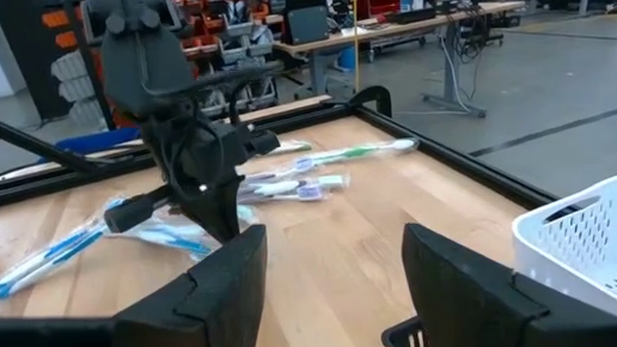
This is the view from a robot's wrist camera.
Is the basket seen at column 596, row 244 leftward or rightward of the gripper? right
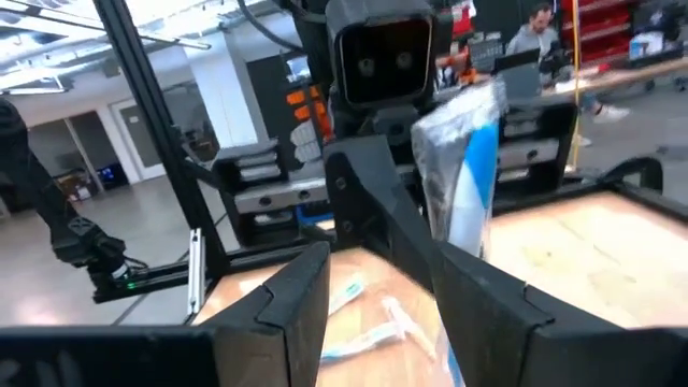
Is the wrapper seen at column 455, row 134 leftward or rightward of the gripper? right
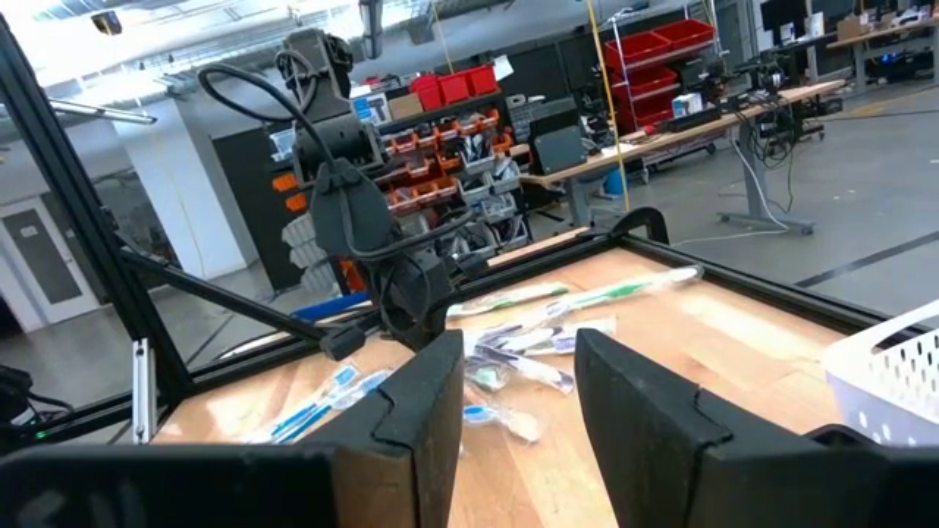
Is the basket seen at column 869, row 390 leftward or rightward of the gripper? right
